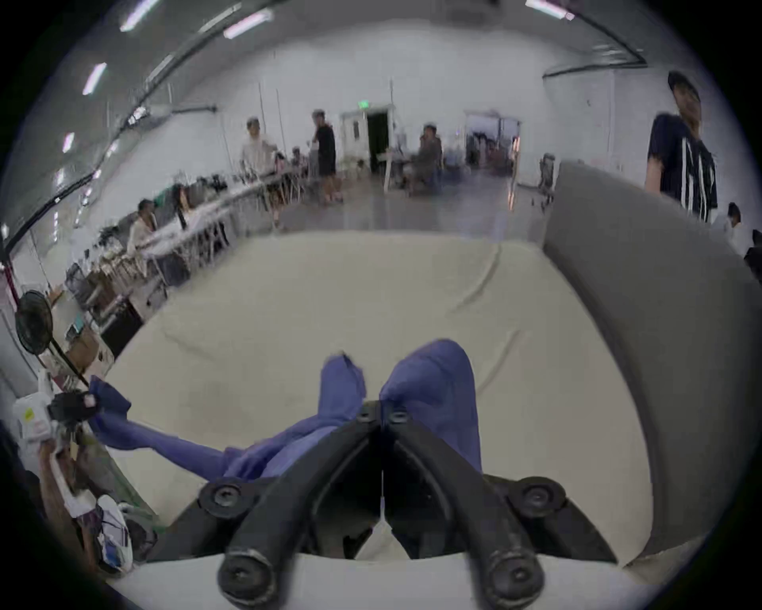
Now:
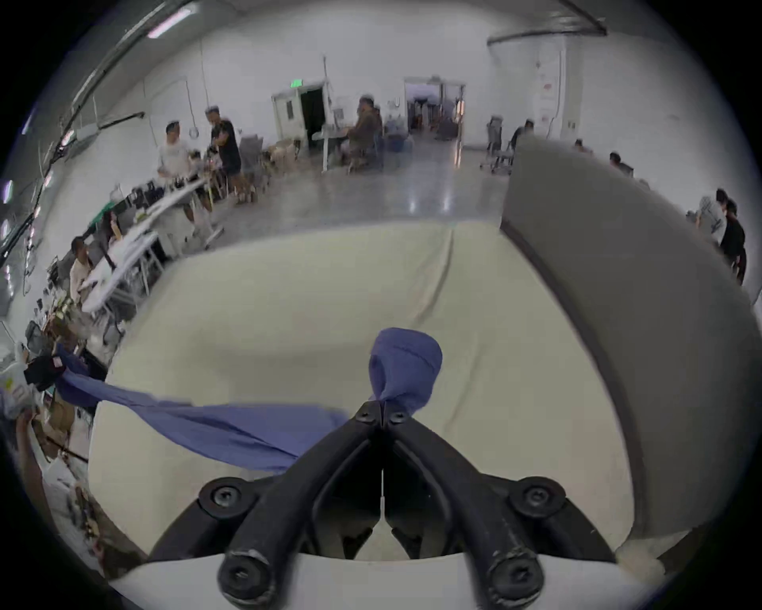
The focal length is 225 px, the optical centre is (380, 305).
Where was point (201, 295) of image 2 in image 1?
[272, 263]
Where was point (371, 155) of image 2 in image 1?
[430, 182]
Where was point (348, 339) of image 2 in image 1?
[405, 306]
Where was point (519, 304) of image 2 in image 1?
[552, 303]
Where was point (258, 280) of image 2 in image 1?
[329, 258]
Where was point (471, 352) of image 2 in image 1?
[508, 329]
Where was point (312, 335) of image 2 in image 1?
[375, 300]
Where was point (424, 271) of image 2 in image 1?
[473, 269]
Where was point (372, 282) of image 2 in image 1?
[429, 271]
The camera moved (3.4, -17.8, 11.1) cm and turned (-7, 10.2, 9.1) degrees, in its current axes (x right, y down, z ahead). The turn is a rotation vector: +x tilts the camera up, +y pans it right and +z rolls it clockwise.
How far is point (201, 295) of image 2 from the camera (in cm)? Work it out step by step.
Match in image 1: (272, 263)
Lens distortion: too large to triangulate
Estimated depth ≈ 77.0 cm
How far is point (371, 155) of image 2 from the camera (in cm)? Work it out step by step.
Match in image 1: (430, 182)
Lens distortion: too large to triangulate
Estimated depth ≈ 355.5 cm
